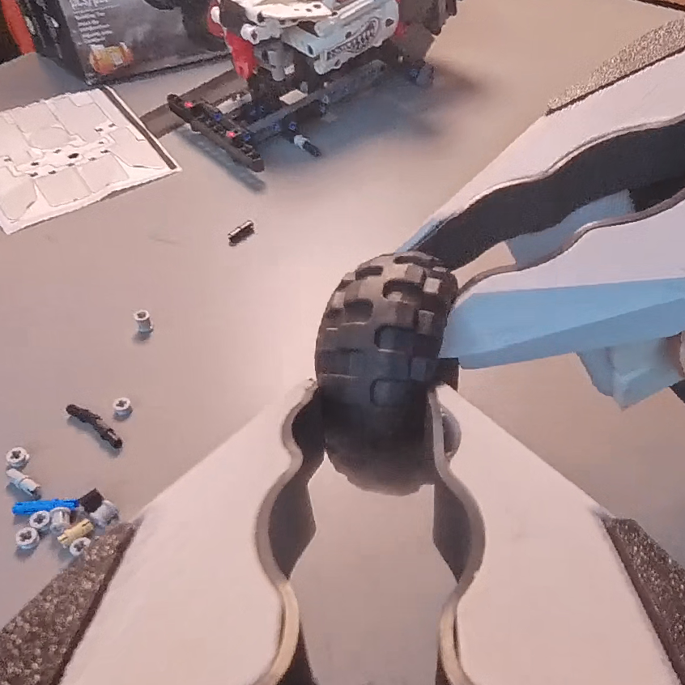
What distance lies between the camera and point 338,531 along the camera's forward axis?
23.7 centimetres

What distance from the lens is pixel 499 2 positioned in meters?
0.59

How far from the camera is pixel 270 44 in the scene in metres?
0.41

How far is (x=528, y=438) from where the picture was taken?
10.32 inches

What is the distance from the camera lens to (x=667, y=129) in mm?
160

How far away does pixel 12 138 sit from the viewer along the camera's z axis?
1.495 feet

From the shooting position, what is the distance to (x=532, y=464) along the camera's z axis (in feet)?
0.34
